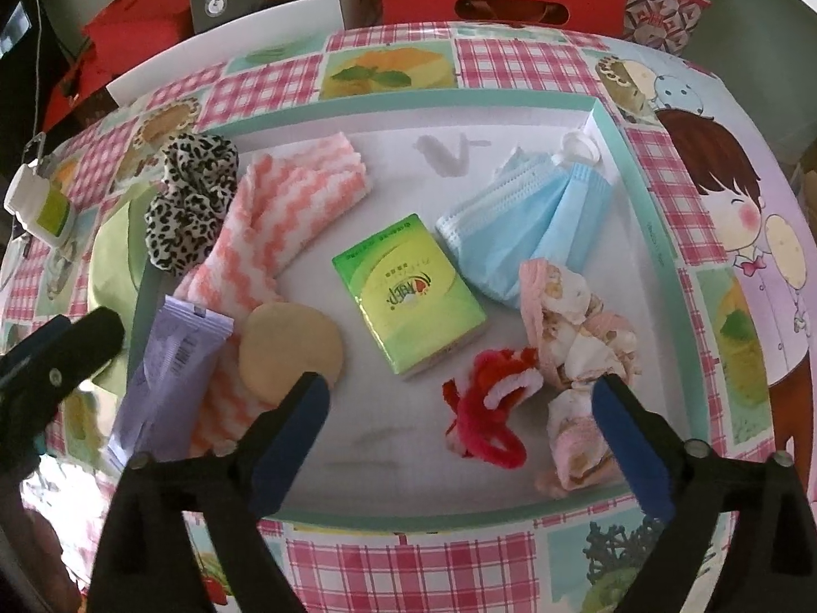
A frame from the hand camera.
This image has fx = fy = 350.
Can you tell me which is farther away, the pink zigzag cloth near 282,213 or the red scrunchie near 491,407?
pink zigzag cloth
Can you tell me which is farther away, the leopard scrunchie near 189,201 or the pink printed cloth near 581,348?
leopard scrunchie
Can you tell me which is farther away, the green tissue pack or the teal-edged tray?
teal-edged tray
To pick up the green tissue pack, how wide is it across? In millimeters, please. Digits only.
45
